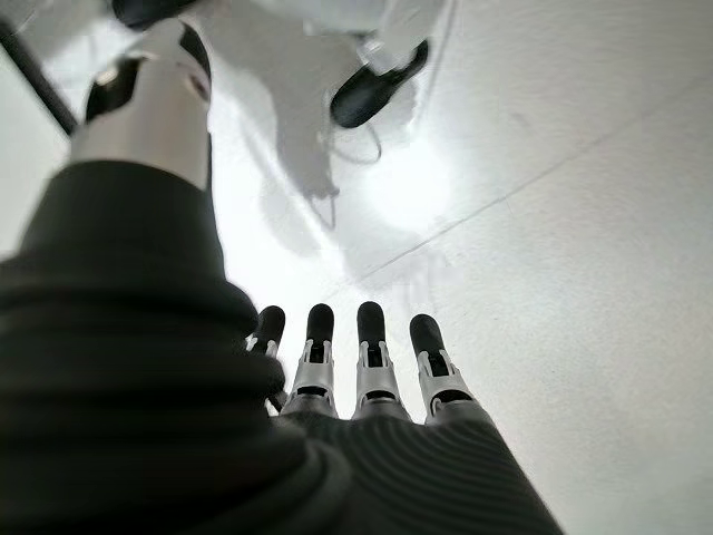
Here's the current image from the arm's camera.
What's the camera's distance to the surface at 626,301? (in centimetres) 62.4 centimetres.
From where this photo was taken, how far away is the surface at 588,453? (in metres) 0.644 metres.
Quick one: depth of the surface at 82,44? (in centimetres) 59.9 centimetres.
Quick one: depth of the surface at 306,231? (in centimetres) 64.4 centimetres.
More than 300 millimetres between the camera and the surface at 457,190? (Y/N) Y.
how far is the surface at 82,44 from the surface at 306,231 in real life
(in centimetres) 47.9 centimetres.
